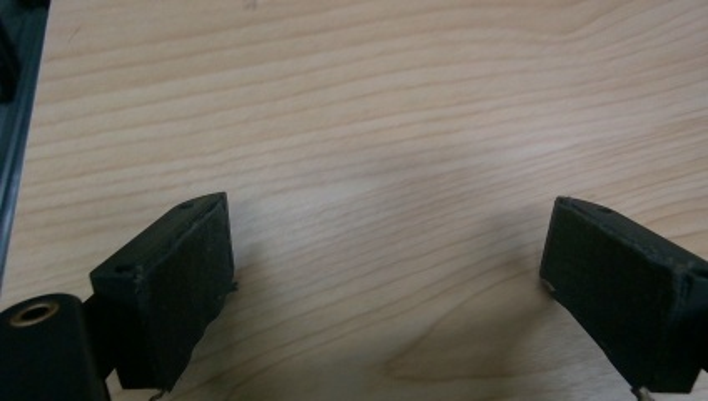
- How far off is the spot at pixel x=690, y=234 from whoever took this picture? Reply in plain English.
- Looks like 132 mm.
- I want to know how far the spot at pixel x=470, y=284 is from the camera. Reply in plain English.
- It's about 127 mm away.
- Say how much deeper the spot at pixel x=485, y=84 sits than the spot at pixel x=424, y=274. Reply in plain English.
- Just about 25 mm.
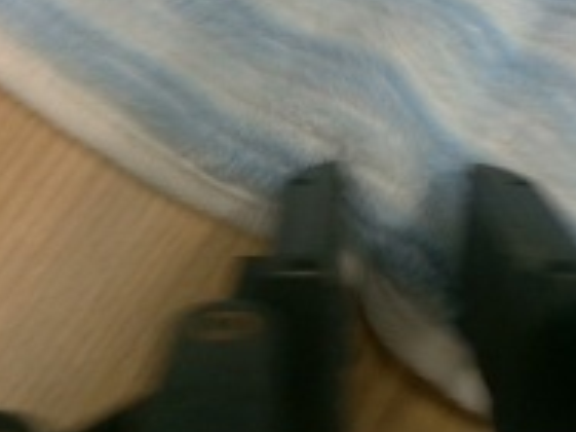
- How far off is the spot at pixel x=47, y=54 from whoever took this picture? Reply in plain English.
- Looks like 121 mm.
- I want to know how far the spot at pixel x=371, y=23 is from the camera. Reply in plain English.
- It's about 122 mm away.
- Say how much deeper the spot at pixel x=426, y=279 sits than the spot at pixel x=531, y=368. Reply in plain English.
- Just about 25 mm.
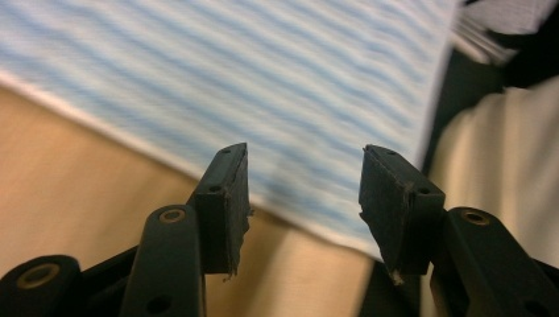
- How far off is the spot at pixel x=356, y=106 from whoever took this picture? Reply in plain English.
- Looks like 184 mm.
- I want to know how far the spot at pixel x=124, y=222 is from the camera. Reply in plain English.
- It's about 138 mm away.
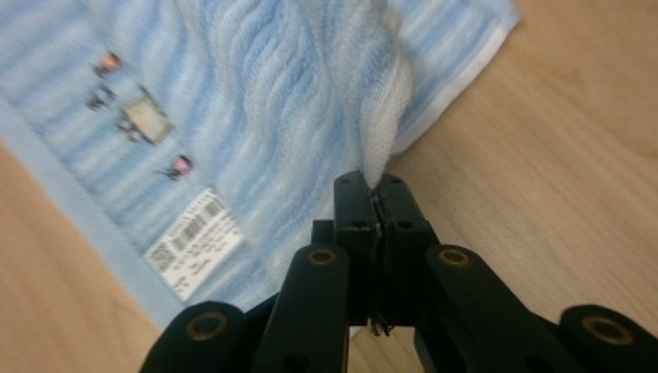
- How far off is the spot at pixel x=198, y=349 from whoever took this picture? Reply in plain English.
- Looks like 53 mm.
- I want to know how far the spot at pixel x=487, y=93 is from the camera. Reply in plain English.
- It's about 166 mm away.
